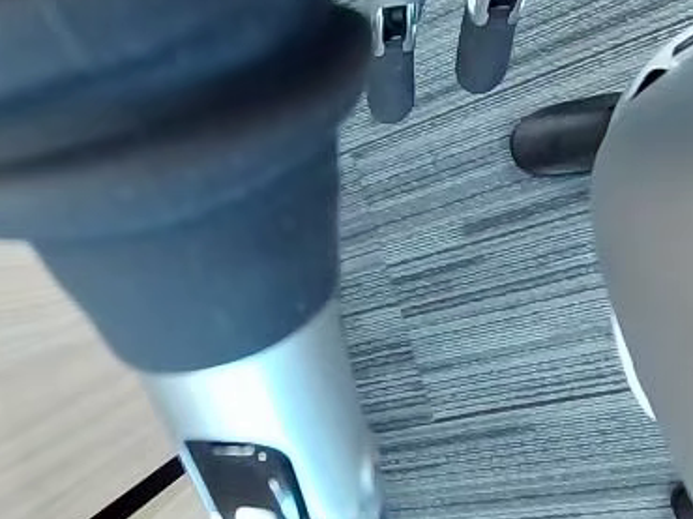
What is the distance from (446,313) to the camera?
2.016 feet

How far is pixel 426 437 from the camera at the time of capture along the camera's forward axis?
0.640m

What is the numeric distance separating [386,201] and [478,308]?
146mm

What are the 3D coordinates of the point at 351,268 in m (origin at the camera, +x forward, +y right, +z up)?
(0.640, 0.003, -0.010)

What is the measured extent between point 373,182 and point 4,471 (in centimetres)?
44.8

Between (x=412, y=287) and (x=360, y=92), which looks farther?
(x=412, y=287)

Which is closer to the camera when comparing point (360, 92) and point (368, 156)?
point (360, 92)

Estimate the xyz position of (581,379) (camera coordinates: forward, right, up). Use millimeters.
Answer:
(585, 226, -116)

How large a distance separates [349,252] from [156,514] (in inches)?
14.22

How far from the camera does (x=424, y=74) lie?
1.926 ft

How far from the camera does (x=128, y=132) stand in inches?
1.77

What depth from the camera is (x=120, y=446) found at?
33.0 cm

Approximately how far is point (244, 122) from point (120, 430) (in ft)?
1.100

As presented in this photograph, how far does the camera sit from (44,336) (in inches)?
11.82

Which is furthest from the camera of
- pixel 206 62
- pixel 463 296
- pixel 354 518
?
pixel 463 296

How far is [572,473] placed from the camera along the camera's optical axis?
1.968 feet

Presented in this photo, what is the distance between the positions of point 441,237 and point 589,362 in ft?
0.605

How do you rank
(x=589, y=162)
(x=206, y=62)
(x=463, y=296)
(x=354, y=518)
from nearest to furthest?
(x=206, y=62) → (x=354, y=518) → (x=589, y=162) → (x=463, y=296)

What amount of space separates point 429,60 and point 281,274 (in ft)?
1.883

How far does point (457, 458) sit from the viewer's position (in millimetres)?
633

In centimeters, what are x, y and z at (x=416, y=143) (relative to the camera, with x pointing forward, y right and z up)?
(60.0, 7.0, 12.0)

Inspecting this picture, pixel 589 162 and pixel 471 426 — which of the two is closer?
pixel 589 162

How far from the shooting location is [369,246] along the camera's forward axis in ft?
2.064
